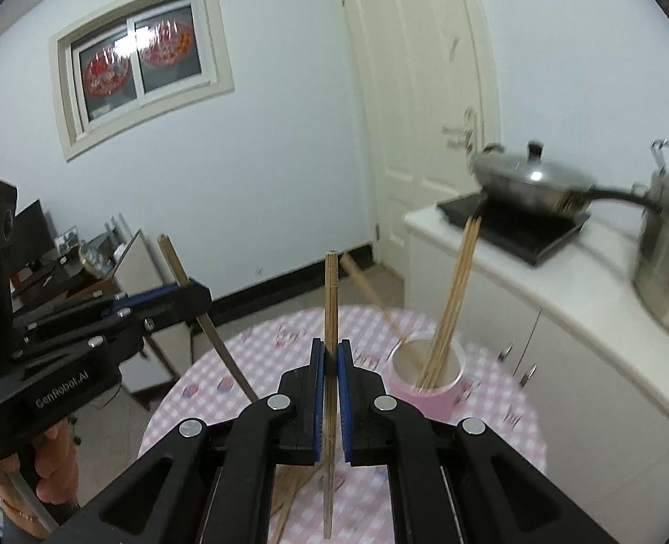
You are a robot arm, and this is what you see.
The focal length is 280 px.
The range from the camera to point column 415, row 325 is 18 in.
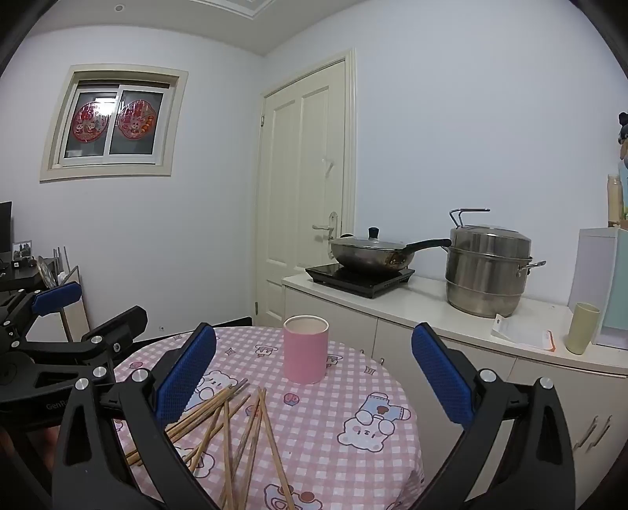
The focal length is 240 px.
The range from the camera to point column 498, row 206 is 29 in.
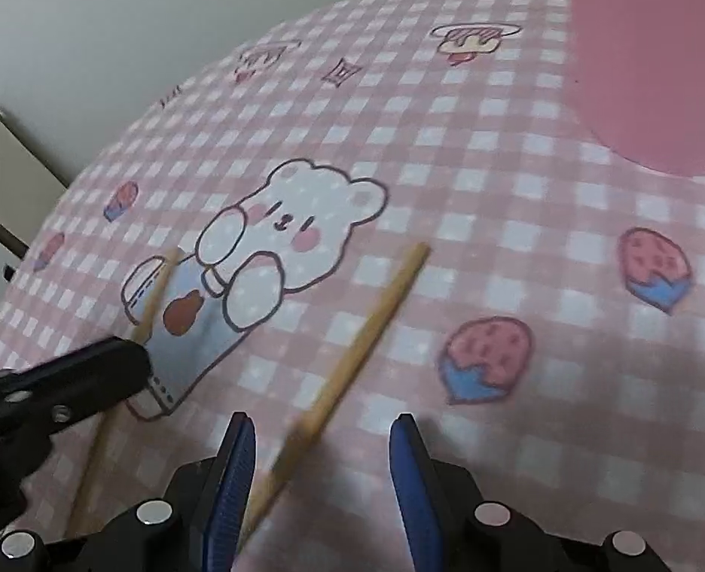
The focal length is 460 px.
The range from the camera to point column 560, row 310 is 5 in.
